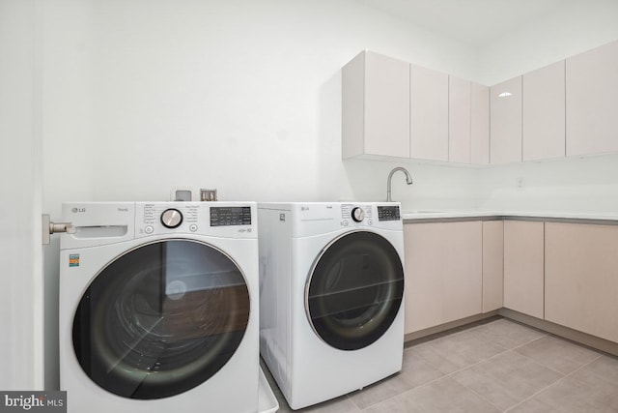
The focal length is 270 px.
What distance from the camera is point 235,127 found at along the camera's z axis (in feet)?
5.92

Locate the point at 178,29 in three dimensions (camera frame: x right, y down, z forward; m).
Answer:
(-0.79, -1.07, 1.65)

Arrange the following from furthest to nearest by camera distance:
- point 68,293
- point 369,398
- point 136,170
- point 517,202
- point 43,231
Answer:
point 517,202
point 136,170
point 369,398
point 68,293
point 43,231

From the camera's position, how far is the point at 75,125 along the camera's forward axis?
1.39 meters

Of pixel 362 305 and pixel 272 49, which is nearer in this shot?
pixel 362 305

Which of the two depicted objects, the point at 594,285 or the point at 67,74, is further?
the point at 594,285

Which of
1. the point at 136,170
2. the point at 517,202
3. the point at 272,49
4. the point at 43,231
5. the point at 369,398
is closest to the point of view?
the point at 43,231

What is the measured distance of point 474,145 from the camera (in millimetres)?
2443

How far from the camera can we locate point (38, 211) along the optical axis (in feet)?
1.41

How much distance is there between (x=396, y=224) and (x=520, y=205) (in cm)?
190

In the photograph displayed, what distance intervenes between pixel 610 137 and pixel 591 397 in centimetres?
165

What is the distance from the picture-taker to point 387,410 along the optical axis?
48.5 inches

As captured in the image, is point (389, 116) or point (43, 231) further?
point (389, 116)

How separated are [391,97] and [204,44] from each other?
1315mm

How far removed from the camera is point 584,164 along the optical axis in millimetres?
2182

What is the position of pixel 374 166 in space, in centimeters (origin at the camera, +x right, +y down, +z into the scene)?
(55, -34, 231)

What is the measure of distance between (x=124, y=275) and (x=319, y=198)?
4.52 feet

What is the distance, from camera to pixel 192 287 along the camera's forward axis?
3.43 feet

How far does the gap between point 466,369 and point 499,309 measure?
102 cm

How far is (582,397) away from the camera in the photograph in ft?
4.27

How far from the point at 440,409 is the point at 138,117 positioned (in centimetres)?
215

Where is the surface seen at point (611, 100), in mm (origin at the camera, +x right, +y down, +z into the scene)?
(2068, -726, 1858)

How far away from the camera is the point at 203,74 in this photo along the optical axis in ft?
5.63
